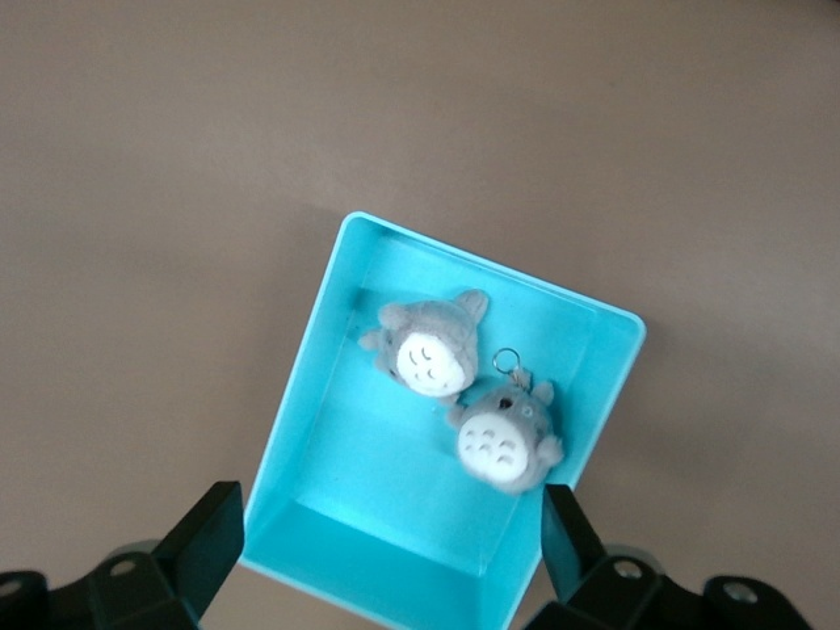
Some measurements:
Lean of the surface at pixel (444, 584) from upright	5 degrees
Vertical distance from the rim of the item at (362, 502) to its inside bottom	9.6 centimeters
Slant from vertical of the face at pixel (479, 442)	66 degrees
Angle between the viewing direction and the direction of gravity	10 degrees
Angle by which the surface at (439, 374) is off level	25 degrees
